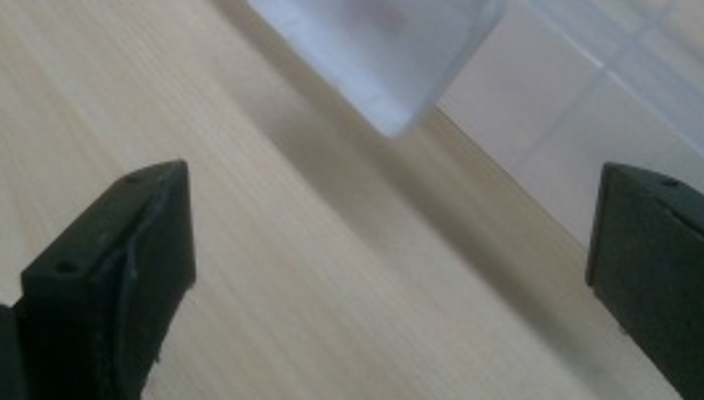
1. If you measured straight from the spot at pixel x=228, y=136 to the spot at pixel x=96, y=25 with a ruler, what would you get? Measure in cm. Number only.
7.4
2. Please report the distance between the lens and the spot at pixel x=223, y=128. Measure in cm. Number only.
21.5
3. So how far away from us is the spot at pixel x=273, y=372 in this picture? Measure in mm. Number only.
195
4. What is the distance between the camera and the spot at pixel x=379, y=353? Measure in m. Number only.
0.198
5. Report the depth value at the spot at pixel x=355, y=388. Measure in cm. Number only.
19.5
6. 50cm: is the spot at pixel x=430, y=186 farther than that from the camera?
no
